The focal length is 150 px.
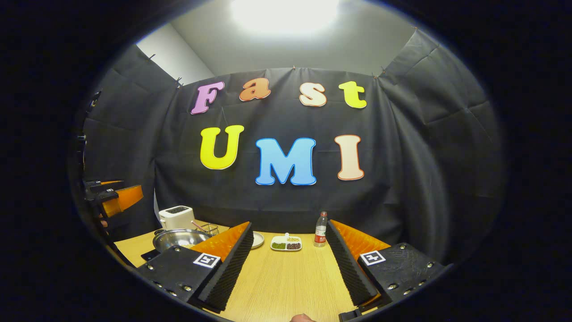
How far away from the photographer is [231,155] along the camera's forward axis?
0.842 m

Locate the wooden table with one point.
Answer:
(286, 286)

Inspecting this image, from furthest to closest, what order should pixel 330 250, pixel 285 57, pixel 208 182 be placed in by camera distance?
pixel 285 57 → pixel 208 182 → pixel 330 250

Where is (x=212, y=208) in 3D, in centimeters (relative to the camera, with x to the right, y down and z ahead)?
(-49.7, 33.1, 81.9)

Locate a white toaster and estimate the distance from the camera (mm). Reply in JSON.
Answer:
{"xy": [177, 217], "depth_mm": 541}

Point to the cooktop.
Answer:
(149, 255)

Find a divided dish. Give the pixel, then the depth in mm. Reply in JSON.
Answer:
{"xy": [286, 243], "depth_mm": 636}

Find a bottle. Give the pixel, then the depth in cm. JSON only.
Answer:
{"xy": [319, 229], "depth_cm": 60.9}

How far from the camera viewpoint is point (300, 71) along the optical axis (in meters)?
0.881

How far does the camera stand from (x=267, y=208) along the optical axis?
2.631 ft

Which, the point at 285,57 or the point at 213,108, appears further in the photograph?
the point at 285,57

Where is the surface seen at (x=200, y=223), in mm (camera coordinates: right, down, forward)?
(-593, 463, 781)

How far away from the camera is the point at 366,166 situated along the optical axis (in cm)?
76.0

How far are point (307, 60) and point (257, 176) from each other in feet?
6.907

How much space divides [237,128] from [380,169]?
0.935m

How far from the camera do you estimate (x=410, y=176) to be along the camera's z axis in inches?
22.81

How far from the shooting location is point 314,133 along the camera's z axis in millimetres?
810

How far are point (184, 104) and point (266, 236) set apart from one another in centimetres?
122.4

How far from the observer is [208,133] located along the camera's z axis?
844mm

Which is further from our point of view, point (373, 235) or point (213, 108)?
point (213, 108)

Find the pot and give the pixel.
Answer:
(178,238)

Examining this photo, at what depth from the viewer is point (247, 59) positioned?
1.589 meters

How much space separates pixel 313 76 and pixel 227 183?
1035mm
